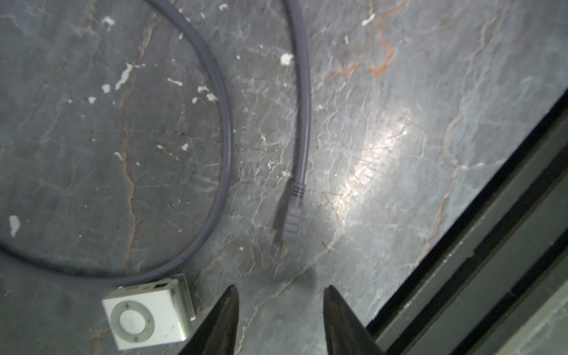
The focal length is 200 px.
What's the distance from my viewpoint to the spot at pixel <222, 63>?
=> Around 0.094 m.
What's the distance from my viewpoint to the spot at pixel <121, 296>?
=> Around 0.100 m.
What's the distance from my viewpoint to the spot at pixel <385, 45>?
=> Around 0.091 m.
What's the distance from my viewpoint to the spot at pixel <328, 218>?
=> Around 0.103 m.
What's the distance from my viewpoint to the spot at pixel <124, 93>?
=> Around 0.097 m.
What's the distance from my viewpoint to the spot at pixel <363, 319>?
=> Around 0.111 m.
